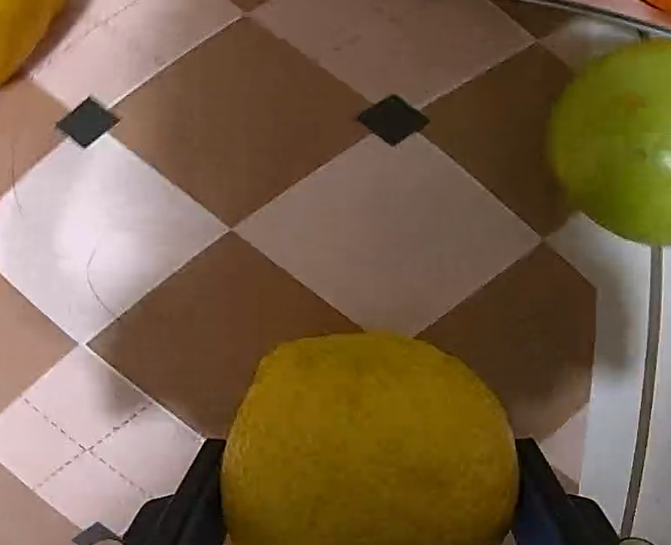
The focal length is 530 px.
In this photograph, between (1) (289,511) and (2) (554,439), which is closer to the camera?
(1) (289,511)

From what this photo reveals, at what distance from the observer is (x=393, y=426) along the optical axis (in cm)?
8.3

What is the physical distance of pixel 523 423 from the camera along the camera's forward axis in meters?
0.135

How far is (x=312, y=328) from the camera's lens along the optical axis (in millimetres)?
130

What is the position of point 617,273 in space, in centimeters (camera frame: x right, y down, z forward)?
(8.1, -0.1, 13.6)

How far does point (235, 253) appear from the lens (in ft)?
0.422

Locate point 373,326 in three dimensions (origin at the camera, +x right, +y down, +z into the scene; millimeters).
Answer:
(9, 13, 131)

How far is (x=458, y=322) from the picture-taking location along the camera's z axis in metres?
0.133

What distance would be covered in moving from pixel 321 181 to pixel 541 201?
0.193 ft

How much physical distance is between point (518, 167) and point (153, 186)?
0.312 feet

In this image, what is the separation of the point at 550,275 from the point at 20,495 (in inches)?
6.47

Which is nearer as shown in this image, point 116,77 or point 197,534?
point 197,534

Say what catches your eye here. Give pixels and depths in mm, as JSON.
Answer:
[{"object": "lemon", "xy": [368, 481], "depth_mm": 77}, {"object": "bench", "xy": [155, 240], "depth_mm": 127}]

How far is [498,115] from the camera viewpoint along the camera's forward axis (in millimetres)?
133

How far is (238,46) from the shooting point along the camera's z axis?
0.420 ft

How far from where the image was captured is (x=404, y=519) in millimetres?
76

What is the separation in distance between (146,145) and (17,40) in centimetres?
4.6
